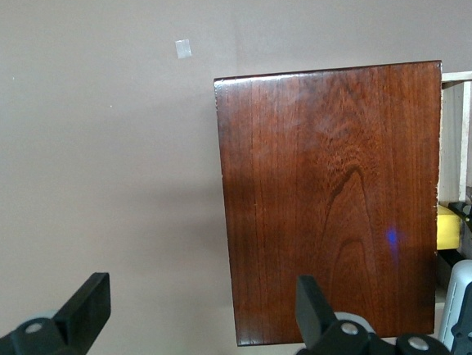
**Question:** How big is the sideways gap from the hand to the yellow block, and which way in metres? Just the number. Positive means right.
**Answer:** 0.297

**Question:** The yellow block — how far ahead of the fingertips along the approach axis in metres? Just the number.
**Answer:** 0.236

